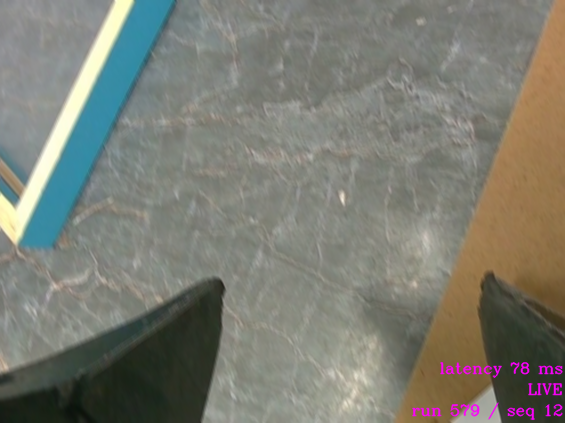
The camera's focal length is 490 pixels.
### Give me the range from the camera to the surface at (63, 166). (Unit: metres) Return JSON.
{"answer_m": 0.282}

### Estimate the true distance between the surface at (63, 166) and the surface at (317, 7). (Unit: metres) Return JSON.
{"answer_m": 0.160}

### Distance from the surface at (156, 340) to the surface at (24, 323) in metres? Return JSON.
{"answer_m": 0.244}

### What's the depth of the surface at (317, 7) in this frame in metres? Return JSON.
{"answer_m": 0.218}

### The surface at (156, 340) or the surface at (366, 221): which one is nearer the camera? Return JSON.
{"answer": "surface at (156, 340)"}

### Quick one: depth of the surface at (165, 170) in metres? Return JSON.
{"answer_m": 0.258}

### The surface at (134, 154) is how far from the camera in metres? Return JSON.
{"answer_m": 0.273}

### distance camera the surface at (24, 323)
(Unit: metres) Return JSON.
{"answer_m": 0.308}

